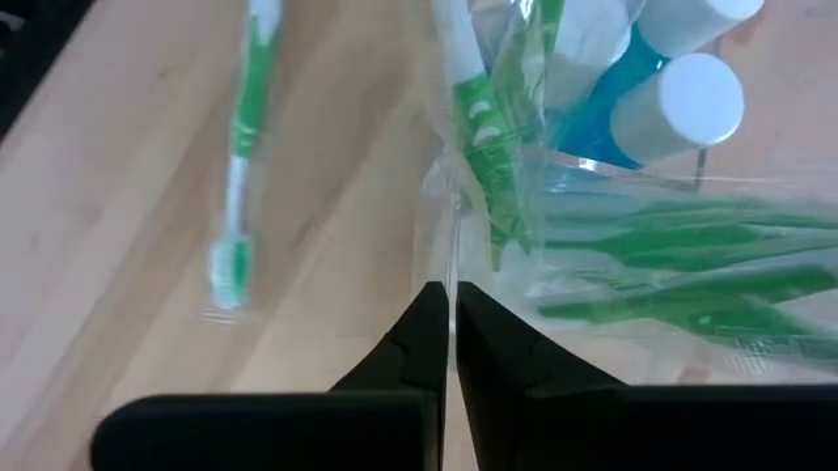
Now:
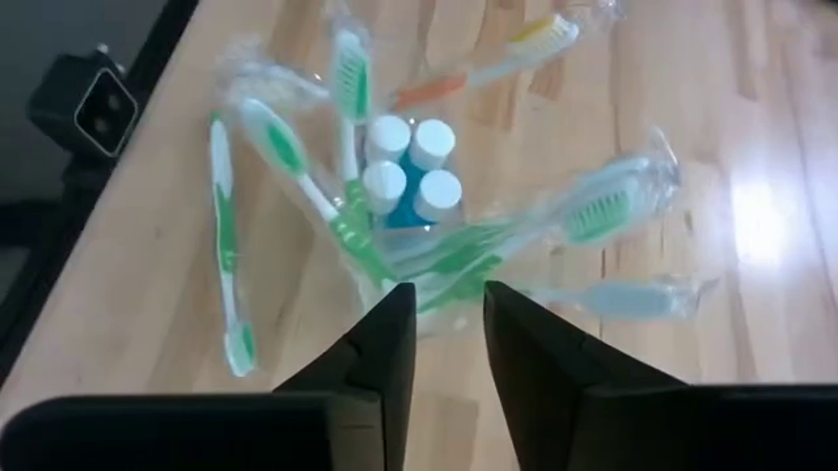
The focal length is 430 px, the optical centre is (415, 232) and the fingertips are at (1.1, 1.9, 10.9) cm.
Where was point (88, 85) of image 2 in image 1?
out of view
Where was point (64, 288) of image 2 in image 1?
[24, 134]
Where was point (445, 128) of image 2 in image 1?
out of view
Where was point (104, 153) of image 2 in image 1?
out of view
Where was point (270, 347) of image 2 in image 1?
[277, 275]
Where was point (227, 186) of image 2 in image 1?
[268, 25]
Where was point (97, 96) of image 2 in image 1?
out of view
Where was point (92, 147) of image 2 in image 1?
out of view
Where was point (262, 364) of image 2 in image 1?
[257, 298]
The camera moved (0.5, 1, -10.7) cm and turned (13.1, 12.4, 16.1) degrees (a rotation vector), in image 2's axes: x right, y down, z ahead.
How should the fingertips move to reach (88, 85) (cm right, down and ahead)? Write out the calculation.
In image 1: out of view, so can't triangulate
Depth by eye ≈ 24.3 cm
Right of the camera ≈ -18.8 cm
Down from the camera ≈ -8.4 cm
From the fingertips = (right, down, depth) - fingertips = (-18.8, -8.4, 24.3) - (1.1, 1.9, 10.9) = (-19.9, -10.3, 13.4) cm
Is that point where the fingertips would close? no
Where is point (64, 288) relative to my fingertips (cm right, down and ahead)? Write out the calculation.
In image 1: (24, 134)
Lens distortion: small
Without the rotation = (24, 134) rotated by (-13.1, -12.4, -16.1) degrees = (-195, 379)
Parallax in x = -195 - 64 = -259 px
Pixels from centre = -195 - 415 = -610 px
Depth = (focal length × move right - pixels from centre × move ahead) / parallax = (430 × 0.5 - (-610) × (-10.7)) / (-259) = (215 - 6527) / (-259) = -6312 / (-259) = 24.4 cm
Right of the camera ≈ -20.2 cm
Down from the camera ≈ 3.2 cm
From the fingertips = (right, down, depth) - fingertips = (-20.2, 3.2, 24.4) - (1.1, 1.9, 10.9) = (-21.3, 1.3, 13.5) cm
Is that point where the fingertips would close? no
